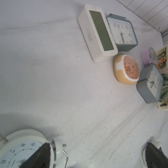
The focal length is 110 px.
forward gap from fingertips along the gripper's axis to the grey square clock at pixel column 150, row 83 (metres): 0.312
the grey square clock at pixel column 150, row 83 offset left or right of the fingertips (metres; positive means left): -0.213
